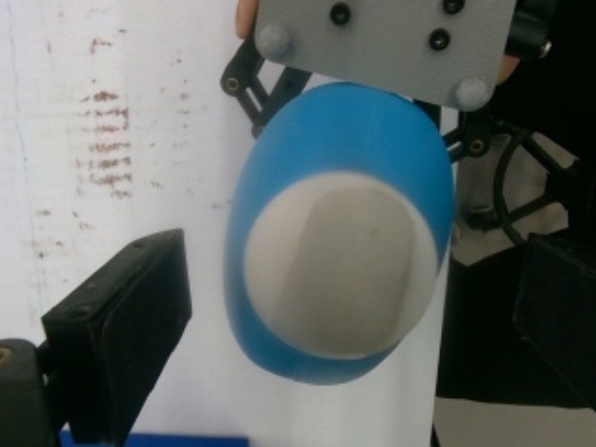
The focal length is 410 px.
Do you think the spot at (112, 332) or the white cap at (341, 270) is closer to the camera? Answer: The spot at (112, 332).
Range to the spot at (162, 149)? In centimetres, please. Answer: Its depth is about 26.6 cm.
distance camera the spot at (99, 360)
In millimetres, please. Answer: 64 mm, roughly.
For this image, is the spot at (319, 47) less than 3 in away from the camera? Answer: no
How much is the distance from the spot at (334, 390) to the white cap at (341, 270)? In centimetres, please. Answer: Estimated: 22.0 cm.
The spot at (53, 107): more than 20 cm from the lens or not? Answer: yes
